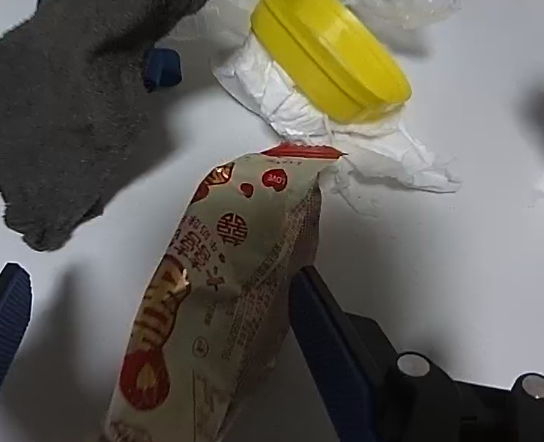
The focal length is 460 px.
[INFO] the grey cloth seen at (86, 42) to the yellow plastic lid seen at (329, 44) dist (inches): 3.2
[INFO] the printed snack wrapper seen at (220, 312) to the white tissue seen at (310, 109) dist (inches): 3.3
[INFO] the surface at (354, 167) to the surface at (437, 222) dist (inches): 1.6
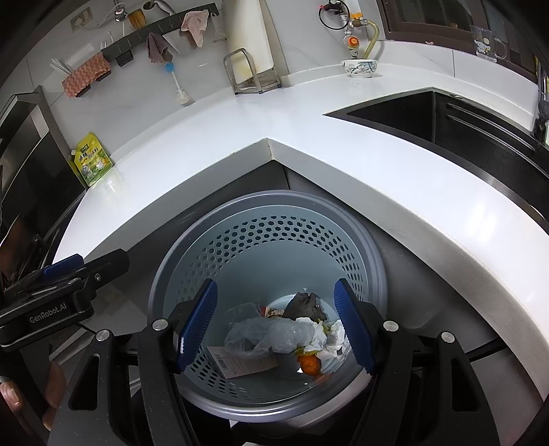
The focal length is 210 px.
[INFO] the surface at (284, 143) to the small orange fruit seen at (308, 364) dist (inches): 14.3
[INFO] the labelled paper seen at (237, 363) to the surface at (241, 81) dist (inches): 31.5
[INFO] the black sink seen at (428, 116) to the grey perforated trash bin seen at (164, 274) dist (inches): 25.2
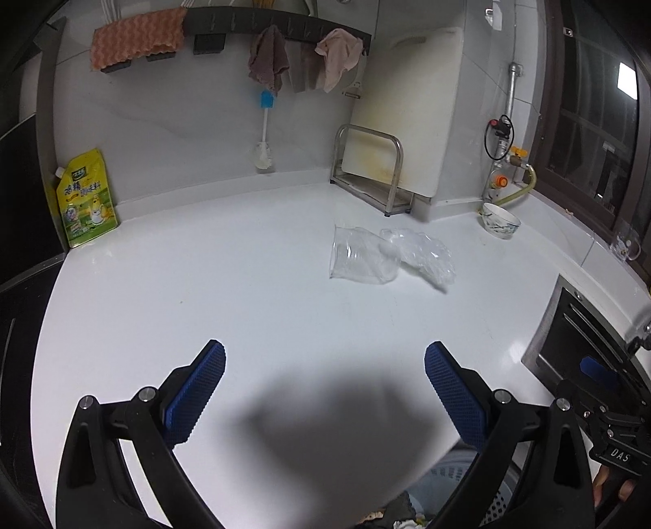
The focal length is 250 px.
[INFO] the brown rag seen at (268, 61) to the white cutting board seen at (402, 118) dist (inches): 11.2
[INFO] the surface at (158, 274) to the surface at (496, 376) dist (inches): 17.8
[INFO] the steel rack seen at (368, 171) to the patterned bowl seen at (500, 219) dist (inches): 13.6
